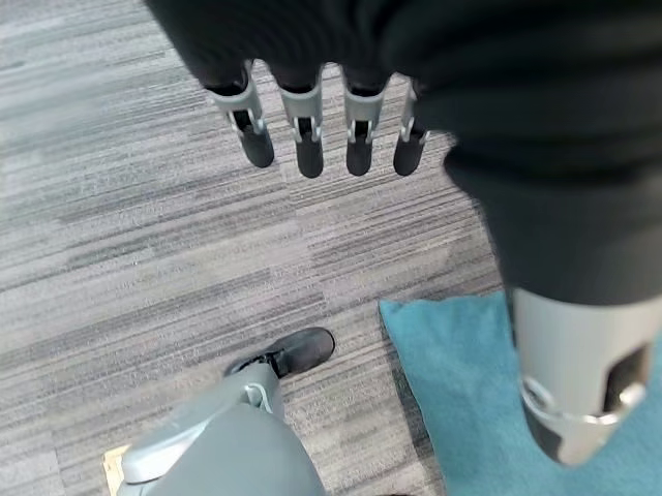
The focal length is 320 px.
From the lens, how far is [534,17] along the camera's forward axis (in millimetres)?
43

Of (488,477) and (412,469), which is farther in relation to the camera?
(412,469)

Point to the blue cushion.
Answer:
(464,393)

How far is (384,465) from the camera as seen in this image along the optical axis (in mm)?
532

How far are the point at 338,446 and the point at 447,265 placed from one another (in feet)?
1.207

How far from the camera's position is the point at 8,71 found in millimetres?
585

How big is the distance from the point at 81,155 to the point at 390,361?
652mm

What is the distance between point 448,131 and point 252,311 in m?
0.530

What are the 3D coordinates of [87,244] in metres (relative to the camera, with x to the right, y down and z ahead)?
(-0.422, -0.037, 0.547)

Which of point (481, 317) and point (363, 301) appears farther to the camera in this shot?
point (363, 301)

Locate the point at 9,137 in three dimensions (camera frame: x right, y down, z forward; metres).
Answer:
(-0.578, -0.227, 0.564)

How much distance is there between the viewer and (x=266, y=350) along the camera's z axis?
54.6cm

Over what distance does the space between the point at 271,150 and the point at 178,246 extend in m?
0.470

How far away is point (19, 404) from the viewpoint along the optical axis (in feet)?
1.643

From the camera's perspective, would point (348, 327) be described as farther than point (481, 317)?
Yes

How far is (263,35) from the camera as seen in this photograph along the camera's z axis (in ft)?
0.227

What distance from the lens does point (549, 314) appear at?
6.5 centimetres

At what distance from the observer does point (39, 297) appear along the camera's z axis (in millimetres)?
527
